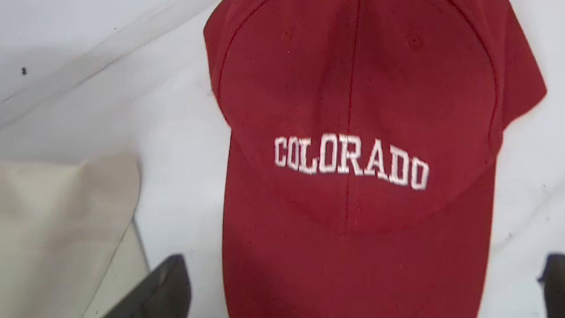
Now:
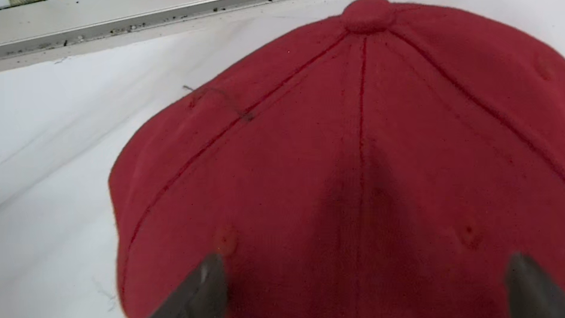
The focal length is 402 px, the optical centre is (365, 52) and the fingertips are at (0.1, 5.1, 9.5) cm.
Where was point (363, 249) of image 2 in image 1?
[357, 45]
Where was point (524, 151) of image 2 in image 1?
[445, 3]
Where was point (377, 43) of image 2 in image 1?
out of view
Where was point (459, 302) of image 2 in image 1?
[407, 74]
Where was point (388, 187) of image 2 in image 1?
[371, 17]
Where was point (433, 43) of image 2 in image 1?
out of view
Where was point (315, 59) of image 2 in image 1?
out of view
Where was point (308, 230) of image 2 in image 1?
[329, 34]
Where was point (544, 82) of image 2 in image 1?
out of view
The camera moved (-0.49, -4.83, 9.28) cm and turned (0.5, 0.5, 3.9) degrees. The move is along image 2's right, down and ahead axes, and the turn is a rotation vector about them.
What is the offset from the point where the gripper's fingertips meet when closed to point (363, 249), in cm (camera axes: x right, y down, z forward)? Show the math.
Same point in image 1: (357, 45)
Lens distortion: small
Corrected for the turn = (357, 45) rotated by (-0.5, -0.5, -3.9) degrees = (353, 49)
Disparity in y = 49 - 249 = -200 px
Pixels from centre = 49 - 52 = -3 px
Depth = (focal length × move down - pixels from centre × move ahead) / disparity = (402 × (-4.83) - (-3) × 9.28) / (-200) = (-1941.66 - (-27.84)) / (-200) = -1913.82 / (-200) = 9.6 cm
Right of the camera ≈ 0.0 cm
Down from the camera ≈ 4.4 cm
From the fingertips = (right, down, depth) - fingertips = (0.0, 4.4, 9.6) - (0.1, 5.1, 9.5) = (-0.1, -0.7, 0.1) cm
Is that point where the fingertips would close? yes
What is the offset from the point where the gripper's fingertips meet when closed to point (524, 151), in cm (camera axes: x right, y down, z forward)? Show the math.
Same point in image 1: (445, 3)
Lens distortion: small, but non-square pixels can throw off triangulation
Depth ≈ 10.3 cm
Right of the camera = (x - centre x) × depth / focal length = (524 - 365) × 10.3 / 402 = 4.1 cm
Down from the camera = (y - centre y) × depth / focal length = (151 - 52) × 10.3 / 402 = 2.5 cm
From the fingertips = (right, down, depth) - fingertips = (4.1, 2.5, 10.3) - (0.1, 5.1, 9.5) = (4.0, -2.6, 0.8) cm
Is that point where the fingertips would close? no
